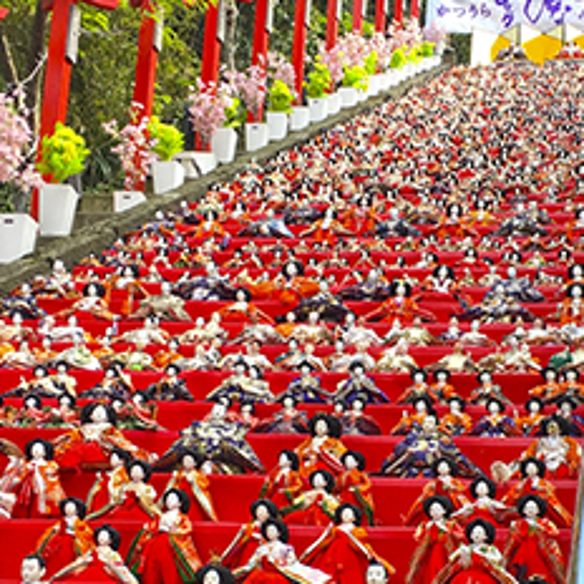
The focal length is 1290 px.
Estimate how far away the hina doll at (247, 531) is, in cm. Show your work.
Endpoints: (270, 500), (226, 567)
Real size ~ 29.8 cm
Apparent size = sqrt((270 - 226)**2 + (567 - 500)**2) = 80 px
Depth = focal length * real size / apparent size = 1290 * 29.8 / 80 = 480.5 cm
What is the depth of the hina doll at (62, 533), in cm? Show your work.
Endpoints: (35, 551), (85, 518)
Real size ~ 23.0 cm
Apparent size = sqrt((85 - 35)**2 + (551 - 518)**2) = 60 px
Depth = focal length * real size / apparent size = 1290 * 23.0 / 60 = 494.5 cm
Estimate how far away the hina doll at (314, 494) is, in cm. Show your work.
Endpoints: (325, 469), (284, 521)
Real size ~ 26.8 cm
Apparent size = sqrt((325 - 284)**2 + (521 - 469)**2) = 66 px
Depth = focal length * real size / apparent size = 1290 * 26.8 / 66 = 523.8 cm
